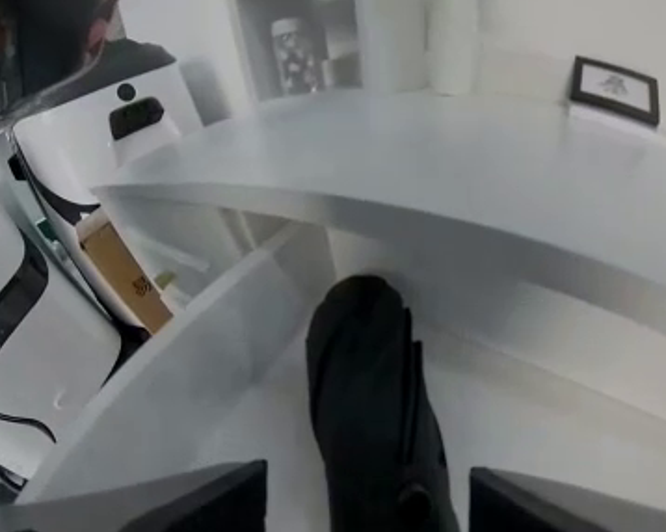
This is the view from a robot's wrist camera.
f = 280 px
Is the point at <289, 266> in front of the open drawer at <188, 354>, as seen from the camera? Format: JSON
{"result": false}
What is the depth value of the point at <369, 99>? [centimeters] Format: JSON
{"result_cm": 39.0}
is the point at <393, 240> closer than 6 centimeters to the camera
Format: JSON
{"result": false}
